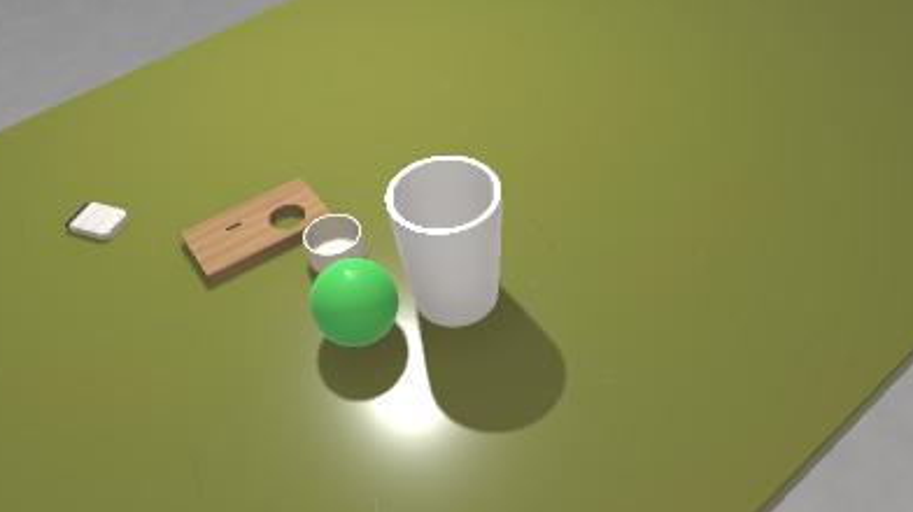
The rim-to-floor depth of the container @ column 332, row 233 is 20 millimeters.
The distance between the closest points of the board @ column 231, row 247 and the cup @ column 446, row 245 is 105 millimeters.
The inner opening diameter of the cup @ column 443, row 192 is 74 millimeters.
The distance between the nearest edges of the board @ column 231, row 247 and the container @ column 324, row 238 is 11 millimeters.
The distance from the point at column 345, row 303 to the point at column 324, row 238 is 137 millimeters.
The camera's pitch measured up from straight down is 44°.
